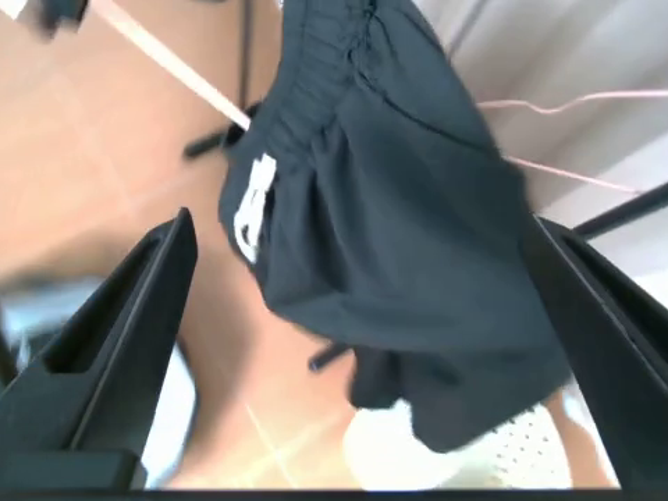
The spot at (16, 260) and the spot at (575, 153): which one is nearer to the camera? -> The spot at (575, 153)
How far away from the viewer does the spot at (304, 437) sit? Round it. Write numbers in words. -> Four feet
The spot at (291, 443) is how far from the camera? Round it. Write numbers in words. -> Four feet
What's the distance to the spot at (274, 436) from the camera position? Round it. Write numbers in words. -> Four feet
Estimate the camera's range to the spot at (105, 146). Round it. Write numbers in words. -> Four feet
